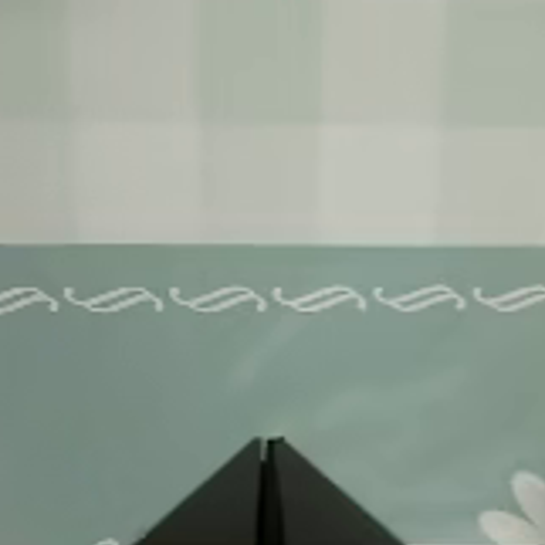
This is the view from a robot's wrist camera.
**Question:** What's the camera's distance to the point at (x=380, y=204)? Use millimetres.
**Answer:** 280

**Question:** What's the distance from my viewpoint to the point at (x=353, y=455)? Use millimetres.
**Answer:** 302

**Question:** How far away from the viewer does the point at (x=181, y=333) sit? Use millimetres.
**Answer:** 280

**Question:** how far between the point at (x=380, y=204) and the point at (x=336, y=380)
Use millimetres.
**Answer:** 68

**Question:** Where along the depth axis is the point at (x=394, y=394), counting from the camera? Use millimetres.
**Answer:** 297

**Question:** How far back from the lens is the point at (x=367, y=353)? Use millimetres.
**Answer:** 291

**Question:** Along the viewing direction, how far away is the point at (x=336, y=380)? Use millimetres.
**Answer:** 292

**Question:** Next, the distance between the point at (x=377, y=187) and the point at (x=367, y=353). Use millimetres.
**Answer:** 62

